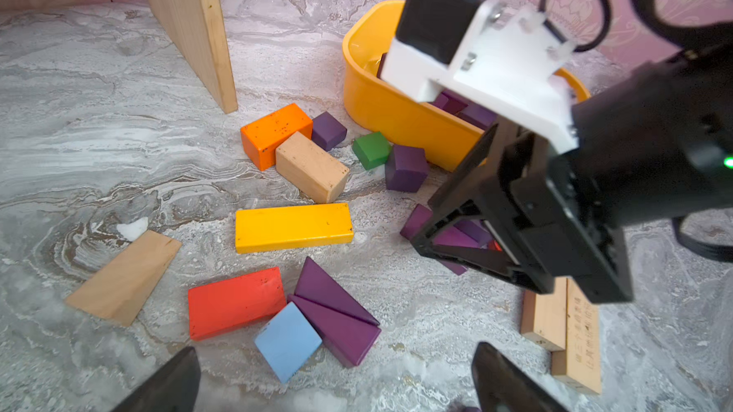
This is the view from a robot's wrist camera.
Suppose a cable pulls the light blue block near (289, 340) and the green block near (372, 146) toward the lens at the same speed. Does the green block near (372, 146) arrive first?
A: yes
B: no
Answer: B
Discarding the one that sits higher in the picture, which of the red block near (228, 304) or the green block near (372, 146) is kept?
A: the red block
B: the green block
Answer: A
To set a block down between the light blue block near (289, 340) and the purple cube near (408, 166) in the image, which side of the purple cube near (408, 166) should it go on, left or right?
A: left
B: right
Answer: A
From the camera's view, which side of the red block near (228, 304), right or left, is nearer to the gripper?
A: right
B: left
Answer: A
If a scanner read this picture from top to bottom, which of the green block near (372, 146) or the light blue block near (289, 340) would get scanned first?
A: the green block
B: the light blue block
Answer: A
